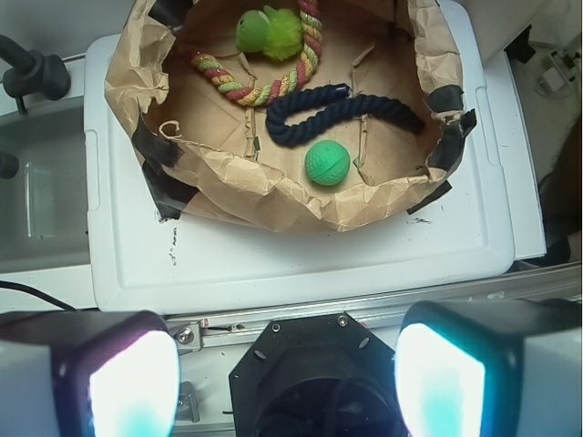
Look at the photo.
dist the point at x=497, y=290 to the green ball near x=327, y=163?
215 mm
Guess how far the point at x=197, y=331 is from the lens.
285 mm
